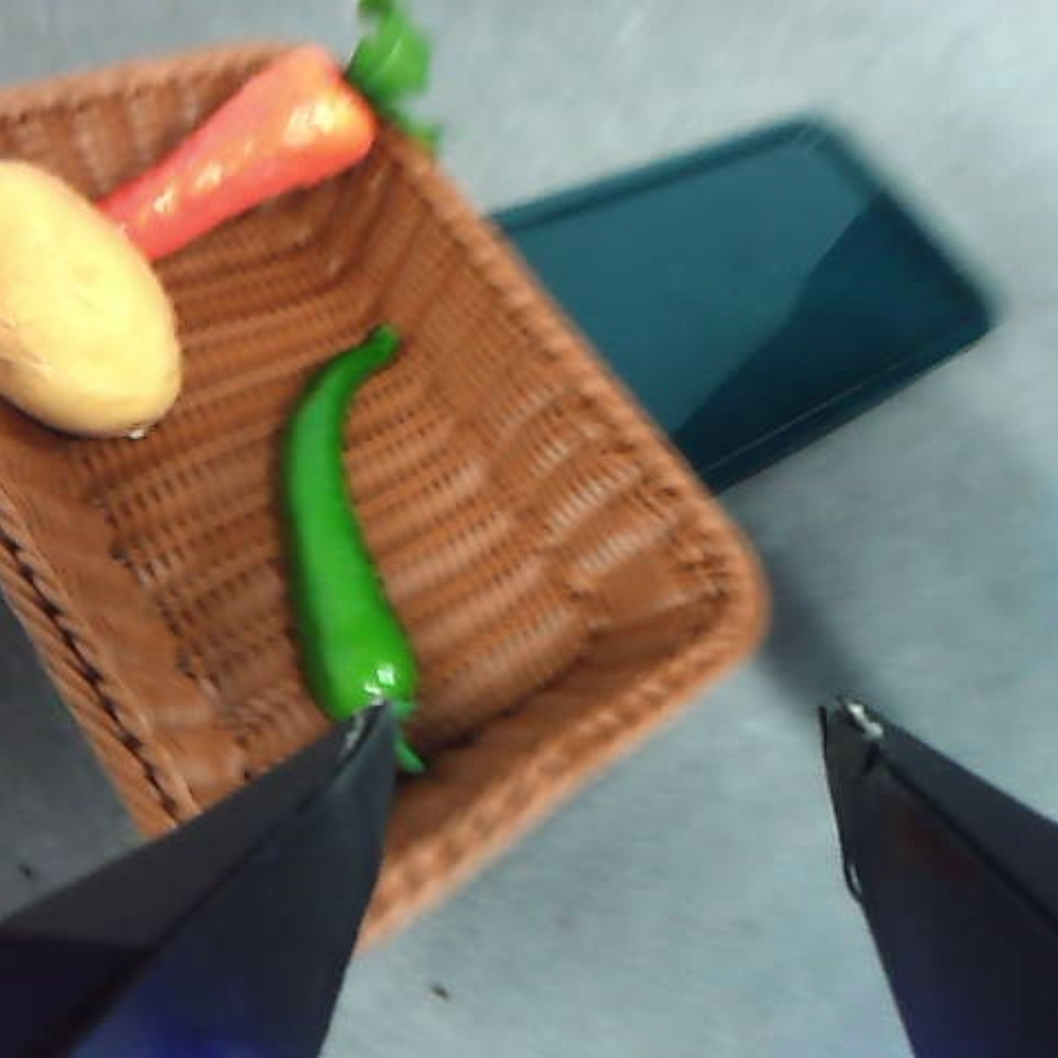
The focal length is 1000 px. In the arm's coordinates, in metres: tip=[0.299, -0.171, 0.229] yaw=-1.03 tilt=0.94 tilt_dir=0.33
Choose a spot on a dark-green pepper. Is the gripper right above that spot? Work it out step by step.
Dark-green pepper: pixel (338, 563)
Where the gripper would land: (422, 967)
Gap right in the image ≈ -0.042 m
Gap up in the image ≈ 0.108 m
Image right, in the arm's axes = (cos(yaw), sin(yaw)) = (cos(-1.03), sin(-1.03)) = (0.515, -0.857)
Image up, in the arm's axes = (-sin(yaw), cos(yaw)) = (0.857, 0.515)
Move = gap right · image right + gap up · image up = -0.042 · (0.515, -0.857) + 0.108 · (0.857, 0.515) = (0.071, 0.092) m
Goal = tip + move = (0.299, -0.171) + (0.071, 0.092) = (0.370, -0.079) m
Length of the move = √(0.071² + 0.092²) = 0.116 m
Lined up (within 0.02 m)? 0.116 ≥ 0.02, so no
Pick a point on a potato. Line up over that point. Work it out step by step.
Potato: pixel (45, 298)
Where the gripper would land: (422, 967)
Gap right in the image ≈ -0.133 m
Gap up in the image ≈ 0.161 m
Image right, in the arm's axes = (cos(yaw), sin(yaw)) = (cos(-1.03), sin(-1.03)) = (0.515, -0.857)
Image up, in the arm's axes = (-sin(yaw), cos(yaw)) = (0.857, 0.515)
Move = gap right · image right + gap up · image up = -0.133 · (0.515, -0.857) + 0.161 · (0.857, 0.515) = (0.069, 0.197) m
Goal = tip + move = (0.299, -0.171) + (0.069, 0.197) = (0.368, 0.026) m
Length of the move = √(0.069² + 0.197²) = 0.209 m
Lined up already (within 0.02 m)? 0.209 ≥ 0.02, so no
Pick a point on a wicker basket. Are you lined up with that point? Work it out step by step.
Wicker basket: pixel (620, 508)
Where the gripper would land: (422, 967)
Gap right in the image ≈ 0.048 m
Gap up in the image ≈ 0.142 m
Image right, in the arm's axes = (cos(yaw), sin(yaw)) = (cos(-1.03), sin(-1.03)) = (0.515, -0.857)
Image up, in the arm's axes = (-sin(yaw), cos(yaw)) = (0.857, 0.515)
Move = gap right · image right + gap up · image up = 0.048 · (0.515, -0.857) + 0.142 · (0.857, 0.515) = (0.146, 0.032) m
Goal = tip + move = (0.299, -0.171) + (0.146, 0.032) = (0.445, -0.139) m
Length of the move = √(0.146² + 0.032²) = 0.149 m
Lined up (within 0.02 m)? 0.149 ≥ 0.02, so no
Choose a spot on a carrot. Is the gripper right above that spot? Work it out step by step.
Carrot: pixel (247, 150)
Where the gripper would land: (422, 967)
Gap right in the image ≈ -0.094 m
Gap up in the image ≈ 0.249 m
Image right, in the arm's axes = (cos(yaw), sin(yaw)) = (cos(-1.03), sin(-1.03)) = (0.515, -0.857)
Image up, in the arm's axes = (-sin(yaw), cos(yaw)) = (0.857, 0.515)
Move = gap right · image right + gap up · image up = -0.094 · (0.515, -0.857) + 0.249 · (0.857, 0.515) = (0.165, 0.209) m
Goal = tip + move = (0.299, -0.171) + (0.165, 0.209) = (0.464, 0.038) m
Length of the move = √(0.165² + 0.209²) = 0.266 m
Lined up (within 0.02 m)? 0.266 ≥ 0.02, so no
